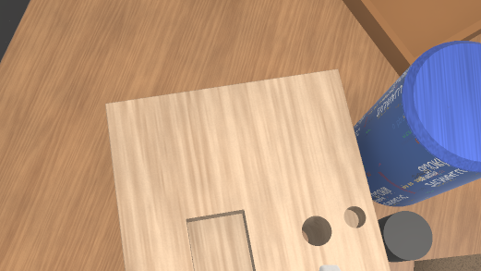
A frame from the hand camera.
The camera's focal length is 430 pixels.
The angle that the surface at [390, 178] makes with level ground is 90 deg.
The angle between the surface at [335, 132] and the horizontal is 0 deg.
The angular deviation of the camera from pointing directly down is 20 deg.
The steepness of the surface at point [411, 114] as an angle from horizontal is 46 deg.
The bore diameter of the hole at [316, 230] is 18 mm.
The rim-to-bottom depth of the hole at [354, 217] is 13 mm.
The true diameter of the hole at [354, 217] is 13 mm.
